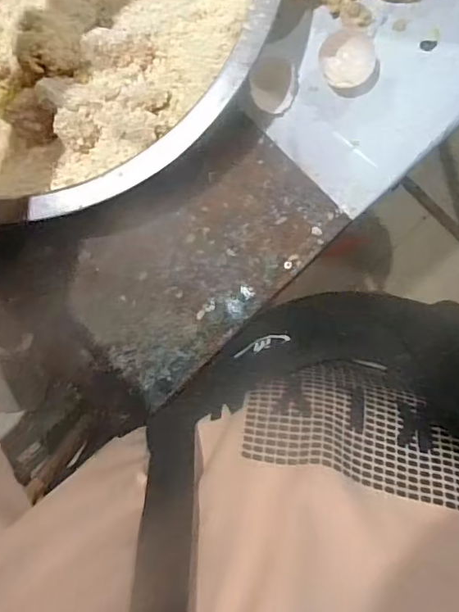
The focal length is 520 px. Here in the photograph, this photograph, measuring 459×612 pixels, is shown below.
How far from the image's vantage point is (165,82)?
356mm

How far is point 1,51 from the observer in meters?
0.389

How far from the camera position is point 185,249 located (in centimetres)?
41.3

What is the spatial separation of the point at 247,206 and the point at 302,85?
0.345ft

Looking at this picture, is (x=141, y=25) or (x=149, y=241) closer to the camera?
(x=141, y=25)

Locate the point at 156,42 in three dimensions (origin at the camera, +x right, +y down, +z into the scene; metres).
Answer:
(-0.052, -0.189, 0.357)

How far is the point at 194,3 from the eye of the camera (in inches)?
13.66

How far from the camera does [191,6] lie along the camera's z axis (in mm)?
347

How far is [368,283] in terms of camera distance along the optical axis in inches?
50.56

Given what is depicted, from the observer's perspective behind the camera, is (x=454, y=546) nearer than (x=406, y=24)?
Yes

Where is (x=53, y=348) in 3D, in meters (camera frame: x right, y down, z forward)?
(-0.141, 0.032, 0.433)

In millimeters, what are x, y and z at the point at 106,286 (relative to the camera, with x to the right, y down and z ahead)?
(-99, -18, 426)

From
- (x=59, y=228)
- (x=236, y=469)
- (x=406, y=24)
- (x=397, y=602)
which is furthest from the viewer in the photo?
(x=59, y=228)

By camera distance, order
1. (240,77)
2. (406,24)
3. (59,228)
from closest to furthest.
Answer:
(240,77) < (406,24) < (59,228)

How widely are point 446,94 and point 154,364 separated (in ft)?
0.993

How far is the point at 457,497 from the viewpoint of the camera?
0.714 ft

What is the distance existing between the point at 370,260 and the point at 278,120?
928 millimetres

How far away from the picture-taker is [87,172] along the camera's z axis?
36.4cm

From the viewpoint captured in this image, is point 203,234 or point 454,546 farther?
point 203,234

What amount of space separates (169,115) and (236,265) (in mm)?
123

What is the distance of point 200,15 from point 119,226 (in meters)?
0.173

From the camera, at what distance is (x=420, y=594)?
0.195 m

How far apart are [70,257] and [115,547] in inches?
10.86
